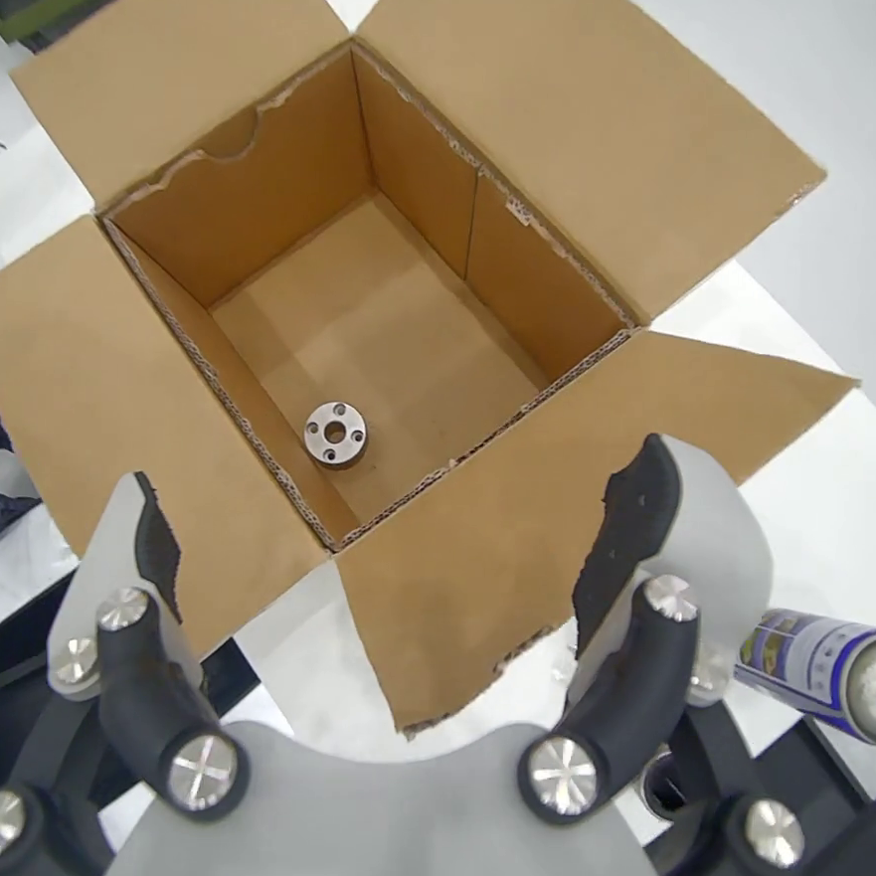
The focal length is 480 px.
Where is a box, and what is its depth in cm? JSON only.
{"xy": [280, 189], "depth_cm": 41.7}
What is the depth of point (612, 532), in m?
0.097
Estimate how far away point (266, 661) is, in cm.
43.1
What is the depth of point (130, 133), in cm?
33.4
